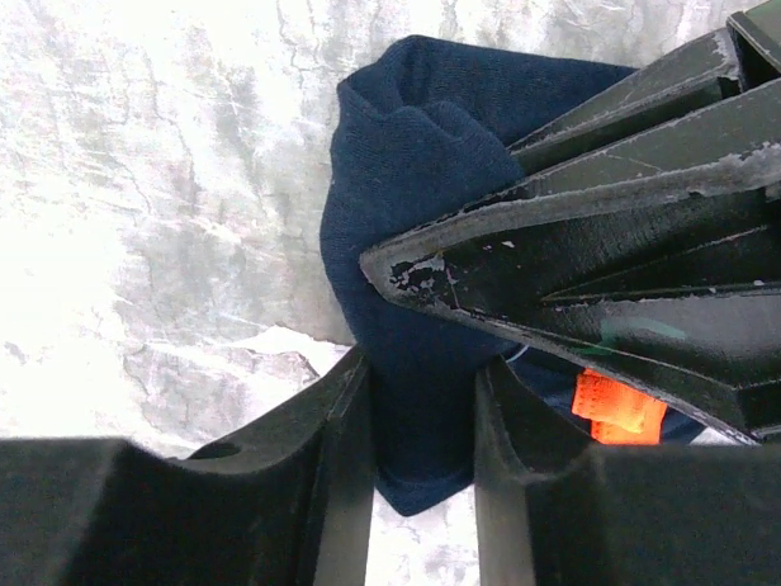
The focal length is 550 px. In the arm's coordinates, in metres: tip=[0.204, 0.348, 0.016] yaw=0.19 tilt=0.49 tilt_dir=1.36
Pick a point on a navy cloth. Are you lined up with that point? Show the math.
Navy cloth: at (394, 136)
Spot straight below the gripper: (426, 348)
Offset right in the image ~ -0.009 m
Offset up in the image ~ 0.060 m
Image right, in the arm's axes = (cos(yaw), sin(yaw)) = (cos(0.19), sin(0.19)) = (0.982, 0.189)
Image up, in the arm's axes = (-sin(yaw), cos(yaw)) = (-0.189, 0.982)
Move = offset right * image right + offset up * image up = -0.009 * (0.982, 0.189) + 0.060 * (-0.189, 0.982) = (-0.020, 0.057) m
Target = tip + move = (0.204, 0.348) + (-0.020, 0.057) = (0.184, 0.405) m
Length of the move = sqrt((-0.020)**2 + 0.057**2) = 0.060 m
Lined up (within 0.02 m)? 0.060 >= 0.02, so no
